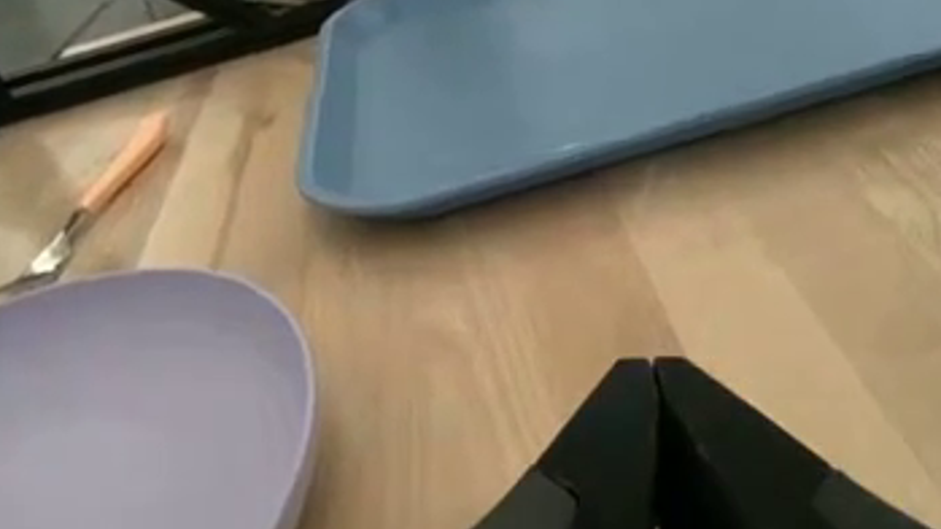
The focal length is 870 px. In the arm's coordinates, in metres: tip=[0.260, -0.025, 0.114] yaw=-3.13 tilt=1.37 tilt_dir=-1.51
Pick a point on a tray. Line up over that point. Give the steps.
Tray: pixel (723, 9)
Spot straight below the gripper: below the image
Offset right in the image ≈ 0.064 m
Offset up in the image ≈ 0.425 m
Image right, in the arm's axes = (cos(yaw), sin(yaw)) = (cos(-3.13), sin(-3.13)) = (-1.000, -0.012)
Image up, in the arm's axes = (-sin(yaw), cos(yaw)) = (0.012, -1.000)
Move = offset right · image right + offset up · image up = 0.064 · (-1.000, -0.012) + 0.425 · (0.012, -1.000) = (-0.059, -0.426) m
Goal = tip + move = (0.260, -0.025) + (-0.059, -0.426) = (0.201, -0.451) m
Length of the move = √((-0.059)² + (-0.426)²) = 0.430 m
Lined up to begin with (within 0.02 m)? 0.430 ≥ 0.02, so no
